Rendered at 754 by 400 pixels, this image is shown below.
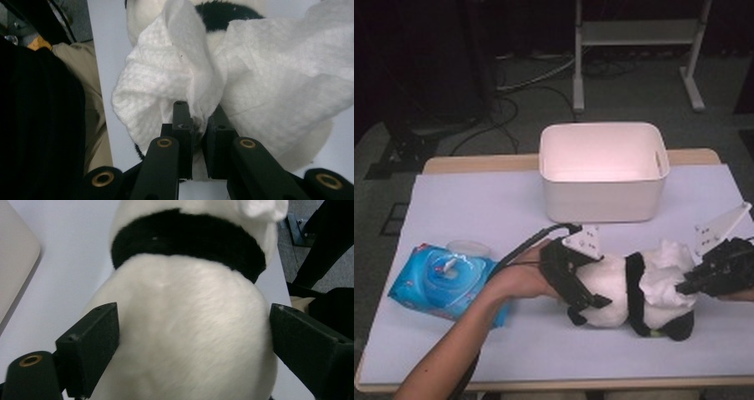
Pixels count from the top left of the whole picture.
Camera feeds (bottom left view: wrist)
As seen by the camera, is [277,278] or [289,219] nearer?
[277,278]

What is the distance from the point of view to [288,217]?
50.23 inches

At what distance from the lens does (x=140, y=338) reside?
0.295ft

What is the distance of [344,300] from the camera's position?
0.303 m

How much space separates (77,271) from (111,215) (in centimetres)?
11.0

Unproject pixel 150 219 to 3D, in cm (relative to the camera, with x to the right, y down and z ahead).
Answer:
(-1.9, -5.8, 13.0)

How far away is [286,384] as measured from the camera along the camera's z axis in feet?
0.586

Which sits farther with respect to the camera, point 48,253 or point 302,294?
point 302,294

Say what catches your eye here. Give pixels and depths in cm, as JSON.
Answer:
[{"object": "plush", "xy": [184, 338], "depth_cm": 8.4}]

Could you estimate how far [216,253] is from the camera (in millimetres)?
118

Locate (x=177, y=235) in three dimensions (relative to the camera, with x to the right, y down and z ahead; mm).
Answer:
(0, -44, 124)

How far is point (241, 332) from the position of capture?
3.46 inches

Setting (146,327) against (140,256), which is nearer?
(146,327)

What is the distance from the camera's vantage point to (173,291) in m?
0.108

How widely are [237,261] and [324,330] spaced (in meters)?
0.068

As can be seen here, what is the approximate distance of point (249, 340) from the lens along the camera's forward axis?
0.088 m

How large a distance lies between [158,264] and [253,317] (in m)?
0.066

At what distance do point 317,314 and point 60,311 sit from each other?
1.324ft
